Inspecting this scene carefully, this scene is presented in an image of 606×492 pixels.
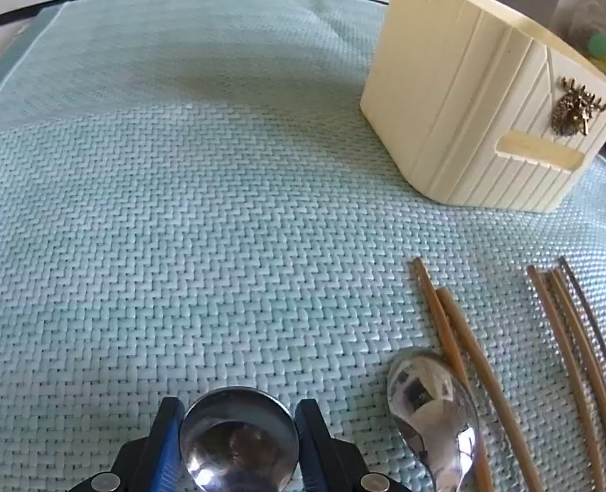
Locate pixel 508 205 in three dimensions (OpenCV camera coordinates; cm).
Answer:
(15.0, -3.5, 25.2)

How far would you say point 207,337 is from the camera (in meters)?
0.150

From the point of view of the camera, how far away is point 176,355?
0.142 meters

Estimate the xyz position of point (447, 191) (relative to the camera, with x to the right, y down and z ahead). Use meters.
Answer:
(0.090, -0.036, 0.229)

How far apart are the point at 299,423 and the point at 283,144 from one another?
18.4 cm

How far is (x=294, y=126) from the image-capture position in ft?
0.856

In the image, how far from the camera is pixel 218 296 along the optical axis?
0.164m

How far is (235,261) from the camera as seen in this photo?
0.582 feet

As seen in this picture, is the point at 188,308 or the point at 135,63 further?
the point at 135,63

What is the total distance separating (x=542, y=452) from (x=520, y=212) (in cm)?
17.9

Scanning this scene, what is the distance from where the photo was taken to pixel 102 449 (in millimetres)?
111

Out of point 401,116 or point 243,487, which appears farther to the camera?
point 401,116

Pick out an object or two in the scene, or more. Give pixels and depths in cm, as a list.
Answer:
- light blue woven mat [115,211]: 18.3 cm
- steel spoon [240,448]: 8.8 cm
- cream utensil holder [490,98]: 17.8 cm

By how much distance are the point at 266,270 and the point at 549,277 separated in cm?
18.9

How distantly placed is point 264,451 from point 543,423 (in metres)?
0.156

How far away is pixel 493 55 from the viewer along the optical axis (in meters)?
0.161

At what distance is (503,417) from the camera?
0.151m

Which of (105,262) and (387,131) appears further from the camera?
(387,131)
